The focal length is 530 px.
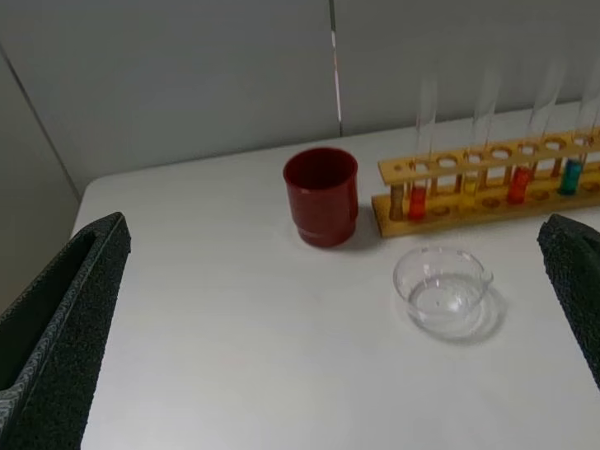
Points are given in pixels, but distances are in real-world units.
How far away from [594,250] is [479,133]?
0.65 meters

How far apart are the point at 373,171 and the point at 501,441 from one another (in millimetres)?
371

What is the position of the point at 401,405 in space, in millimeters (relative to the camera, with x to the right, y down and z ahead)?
(89, 159, 462)

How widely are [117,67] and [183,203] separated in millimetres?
192

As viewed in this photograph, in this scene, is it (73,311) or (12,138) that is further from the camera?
(12,138)

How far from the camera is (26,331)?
84 millimetres

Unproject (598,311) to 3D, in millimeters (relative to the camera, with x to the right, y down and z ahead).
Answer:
(57, 17, 101)

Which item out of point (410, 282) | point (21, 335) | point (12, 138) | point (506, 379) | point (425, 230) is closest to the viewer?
point (21, 335)

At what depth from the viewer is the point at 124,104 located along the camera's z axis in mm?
719

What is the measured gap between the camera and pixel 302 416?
0.47m

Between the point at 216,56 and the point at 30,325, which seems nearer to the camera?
the point at 30,325

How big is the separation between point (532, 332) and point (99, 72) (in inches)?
23.27

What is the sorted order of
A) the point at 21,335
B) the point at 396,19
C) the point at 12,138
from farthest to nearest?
the point at 12,138, the point at 396,19, the point at 21,335

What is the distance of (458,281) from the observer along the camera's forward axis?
54.9 centimetres

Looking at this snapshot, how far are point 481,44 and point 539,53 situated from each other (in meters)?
0.08

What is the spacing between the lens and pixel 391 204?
59.8cm

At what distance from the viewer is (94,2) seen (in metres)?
0.63

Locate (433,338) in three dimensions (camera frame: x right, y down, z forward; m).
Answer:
(0.128, 0.109, 0.508)

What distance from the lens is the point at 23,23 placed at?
2.078 feet

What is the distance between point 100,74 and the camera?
68.7 cm

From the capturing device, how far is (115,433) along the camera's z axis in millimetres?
479

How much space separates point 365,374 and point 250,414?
0.365 ft

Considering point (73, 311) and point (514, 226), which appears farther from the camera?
point (514, 226)
